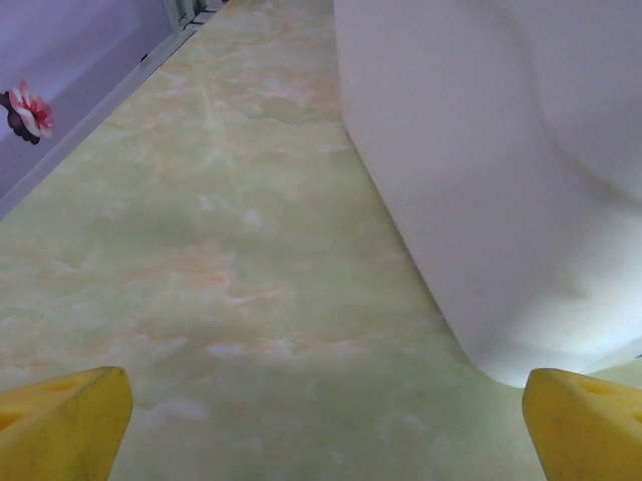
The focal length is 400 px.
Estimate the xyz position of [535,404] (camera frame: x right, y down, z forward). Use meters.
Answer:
(0.049, 0.038, 0.090)

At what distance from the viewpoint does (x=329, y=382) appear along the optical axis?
0.148m

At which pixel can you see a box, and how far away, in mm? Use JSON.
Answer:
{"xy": [482, 151], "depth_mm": 97}

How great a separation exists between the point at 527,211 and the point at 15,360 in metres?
0.192

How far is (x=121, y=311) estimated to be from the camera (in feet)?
0.561

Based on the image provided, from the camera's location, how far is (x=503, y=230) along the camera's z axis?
0.322ft

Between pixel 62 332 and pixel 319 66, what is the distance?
245 mm

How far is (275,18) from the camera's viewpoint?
0.365 m

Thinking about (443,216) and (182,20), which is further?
(182,20)

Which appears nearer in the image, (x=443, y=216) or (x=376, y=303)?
(x=443, y=216)

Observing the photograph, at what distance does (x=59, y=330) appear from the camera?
0.545 feet

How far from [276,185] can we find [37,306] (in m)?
0.126

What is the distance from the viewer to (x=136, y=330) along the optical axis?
0.165m

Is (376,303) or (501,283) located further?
(376,303)

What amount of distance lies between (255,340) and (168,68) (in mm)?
251

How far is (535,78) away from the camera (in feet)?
0.236

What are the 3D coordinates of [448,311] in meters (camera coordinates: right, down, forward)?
(0.049, 0.027, 0.150)

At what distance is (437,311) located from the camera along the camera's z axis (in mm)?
165
